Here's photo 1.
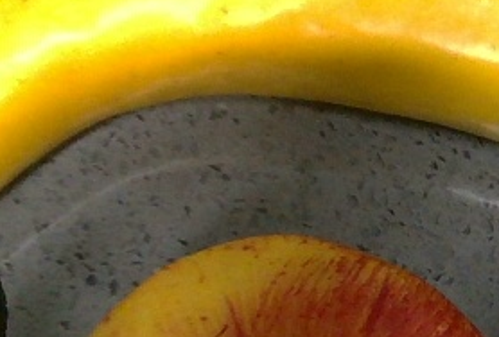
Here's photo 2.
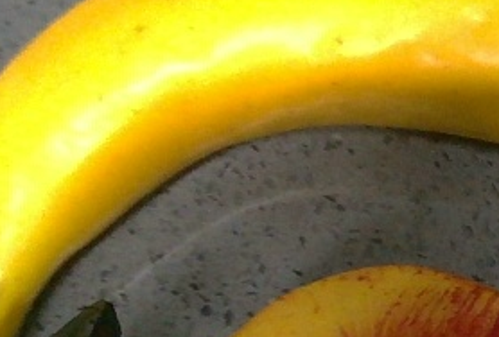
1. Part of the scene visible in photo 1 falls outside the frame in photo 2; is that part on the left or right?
right
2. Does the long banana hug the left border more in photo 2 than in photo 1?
no
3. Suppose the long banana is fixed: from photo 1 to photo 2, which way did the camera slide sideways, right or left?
left
